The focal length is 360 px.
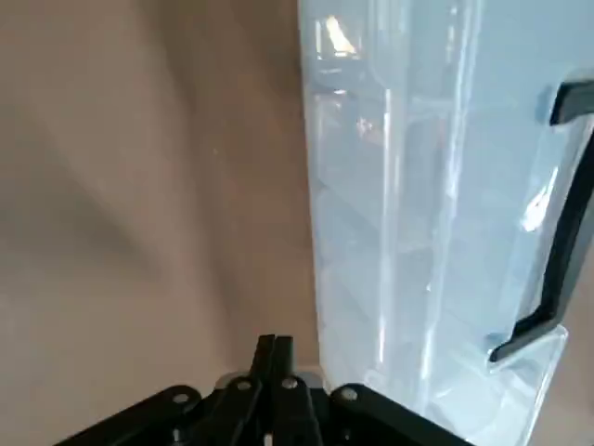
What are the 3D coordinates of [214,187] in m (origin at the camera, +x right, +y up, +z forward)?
(-0.048, 0.021, 0.206)

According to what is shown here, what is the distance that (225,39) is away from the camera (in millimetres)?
176

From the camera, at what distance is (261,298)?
25.3 cm

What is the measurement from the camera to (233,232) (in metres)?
0.22

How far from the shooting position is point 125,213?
0.19 m

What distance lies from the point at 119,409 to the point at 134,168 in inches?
6.92

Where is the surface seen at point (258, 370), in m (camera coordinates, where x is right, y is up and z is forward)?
(-0.013, -0.049, 0.120)

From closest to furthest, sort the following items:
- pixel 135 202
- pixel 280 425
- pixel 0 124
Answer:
pixel 280 425, pixel 0 124, pixel 135 202

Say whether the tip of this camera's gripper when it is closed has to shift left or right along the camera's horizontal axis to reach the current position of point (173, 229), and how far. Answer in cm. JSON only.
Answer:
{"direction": "left", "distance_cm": 6.4}

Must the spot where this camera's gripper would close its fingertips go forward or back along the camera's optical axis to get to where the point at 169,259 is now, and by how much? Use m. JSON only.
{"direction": "forward", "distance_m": 0.060}

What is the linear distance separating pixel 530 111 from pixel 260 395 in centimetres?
27.3

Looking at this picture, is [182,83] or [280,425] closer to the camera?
[280,425]

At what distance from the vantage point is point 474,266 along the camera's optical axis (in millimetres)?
307

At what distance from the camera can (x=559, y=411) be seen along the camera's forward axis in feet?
1.82

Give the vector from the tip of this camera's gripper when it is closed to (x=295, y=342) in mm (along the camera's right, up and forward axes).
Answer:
(6, -39, 129)

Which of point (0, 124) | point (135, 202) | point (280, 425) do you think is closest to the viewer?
point (280, 425)

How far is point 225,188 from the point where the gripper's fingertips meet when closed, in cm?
9.8

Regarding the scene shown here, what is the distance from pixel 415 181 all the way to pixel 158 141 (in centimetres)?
16.1

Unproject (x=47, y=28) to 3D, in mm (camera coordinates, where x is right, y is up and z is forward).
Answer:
(-105, 82, 150)

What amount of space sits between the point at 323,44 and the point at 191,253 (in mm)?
141

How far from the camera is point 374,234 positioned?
0.23 meters

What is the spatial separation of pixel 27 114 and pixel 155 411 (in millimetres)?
145

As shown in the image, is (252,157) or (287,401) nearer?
(287,401)

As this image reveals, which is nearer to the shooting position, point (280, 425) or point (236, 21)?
point (280, 425)

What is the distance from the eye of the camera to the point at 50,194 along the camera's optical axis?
0.581 ft

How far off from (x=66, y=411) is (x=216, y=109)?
0.22 meters

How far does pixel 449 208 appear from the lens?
0.27 meters
